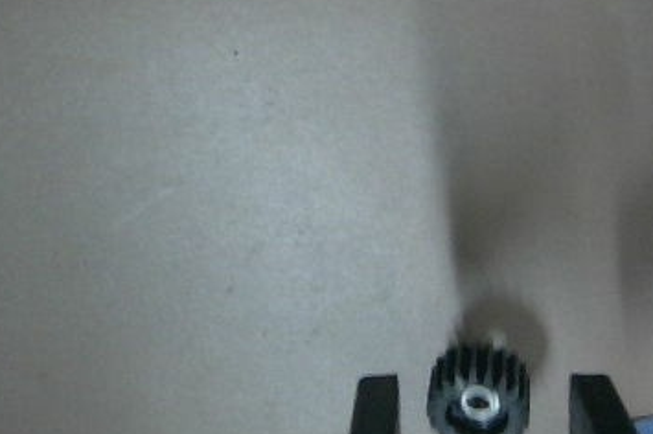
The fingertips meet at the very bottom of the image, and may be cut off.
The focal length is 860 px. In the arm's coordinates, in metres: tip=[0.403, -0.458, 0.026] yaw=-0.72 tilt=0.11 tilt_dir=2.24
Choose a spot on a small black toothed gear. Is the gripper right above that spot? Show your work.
Small black toothed gear: at (479, 387)
Spot straight below the gripper: (486, 379)
Error right in the picture ≈ -0.002 m
Error up in the picture ≈ -0.002 m
Picture right, in the arm's axes = (cos(yaw), sin(yaw)) = (cos(-0.72), sin(-0.72)) = (0.752, -0.659)
Picture up, in the arm's axes = (-sin(yaw), cos(yaw)) = (0.659, 0.752)
Move = error right × picture right + error up × picture up = -0.002 × (0.752, -0.659) + (-0.002) × (0.659, 0.752) = (-0.003, 0.000) m
Target = tip + move = (0.403, -0.458) + (-0.003, 0.000) = (0.400, -0.458) m
Distance to move = √((-0.003)² + 0.000²) = 0.003 m
Lined up (within 0.02 m)? 0.003 < 0.02, so yes
